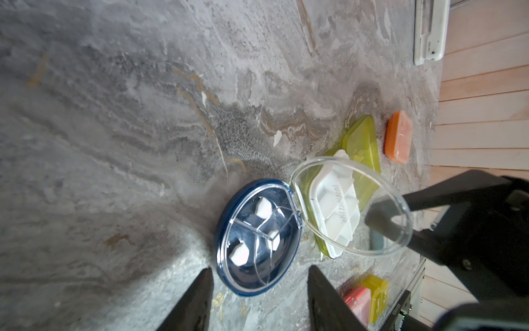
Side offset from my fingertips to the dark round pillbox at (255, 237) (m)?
left: 0.003
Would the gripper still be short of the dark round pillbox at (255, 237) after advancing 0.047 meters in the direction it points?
no
